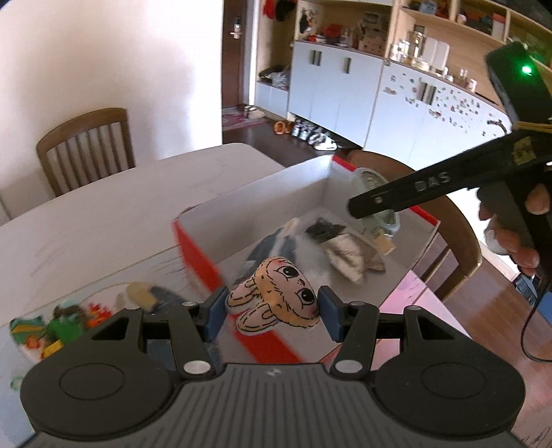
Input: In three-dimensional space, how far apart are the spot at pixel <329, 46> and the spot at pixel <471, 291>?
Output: roughly 219.9 cm
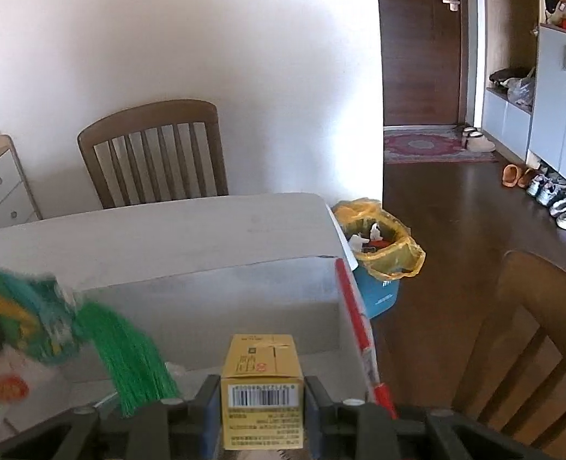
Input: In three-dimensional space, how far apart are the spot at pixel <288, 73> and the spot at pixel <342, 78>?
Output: roughly 17.1 cm
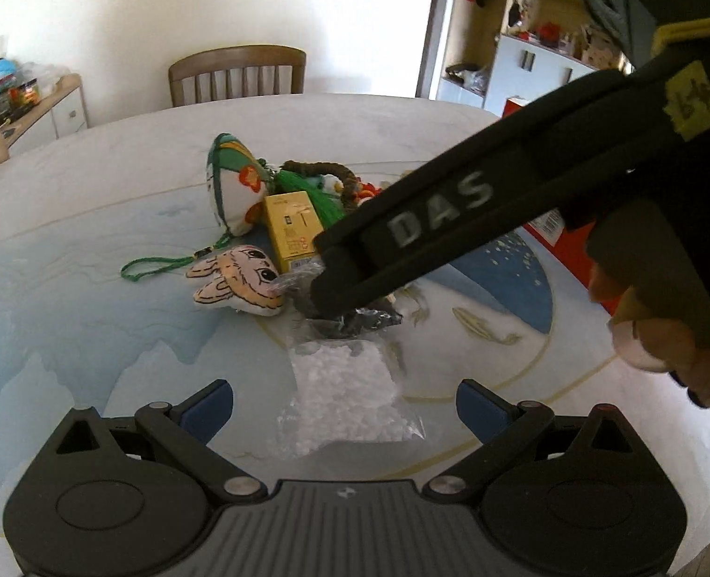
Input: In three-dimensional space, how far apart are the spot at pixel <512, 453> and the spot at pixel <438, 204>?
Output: roughly 5.9 cm
